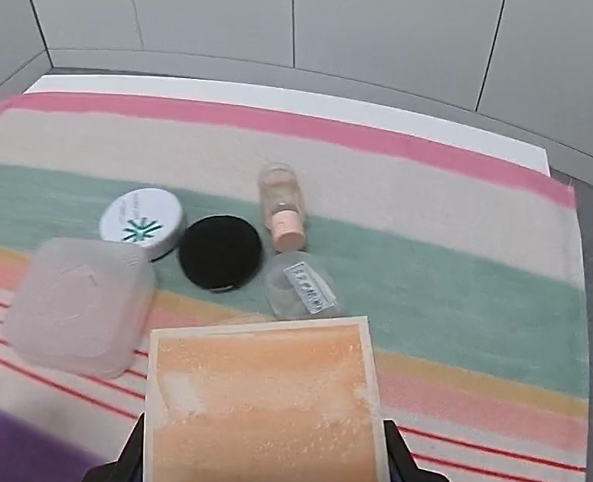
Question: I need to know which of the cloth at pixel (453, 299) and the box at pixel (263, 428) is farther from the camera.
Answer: the cloth

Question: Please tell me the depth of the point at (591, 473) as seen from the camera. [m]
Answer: around 0.617 metres

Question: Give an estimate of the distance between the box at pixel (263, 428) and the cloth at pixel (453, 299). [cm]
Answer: around 21.6 centimetres

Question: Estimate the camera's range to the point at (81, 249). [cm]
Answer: around 26.7 centimetres

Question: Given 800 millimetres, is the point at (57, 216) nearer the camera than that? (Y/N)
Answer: Y

